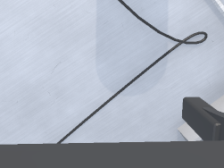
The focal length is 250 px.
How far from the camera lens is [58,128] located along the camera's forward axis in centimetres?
32.1

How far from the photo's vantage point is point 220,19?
321mm

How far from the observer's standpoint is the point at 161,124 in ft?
1.17

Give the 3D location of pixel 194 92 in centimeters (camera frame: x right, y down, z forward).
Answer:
(10.9, 0.9, 35.2)

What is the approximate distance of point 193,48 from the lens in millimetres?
326

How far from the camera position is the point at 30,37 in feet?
0.88

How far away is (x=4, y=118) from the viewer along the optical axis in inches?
11.68

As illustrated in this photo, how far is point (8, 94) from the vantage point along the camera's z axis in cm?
28.6

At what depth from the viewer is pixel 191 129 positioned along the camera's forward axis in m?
0.35

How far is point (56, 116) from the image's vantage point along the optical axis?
313mm
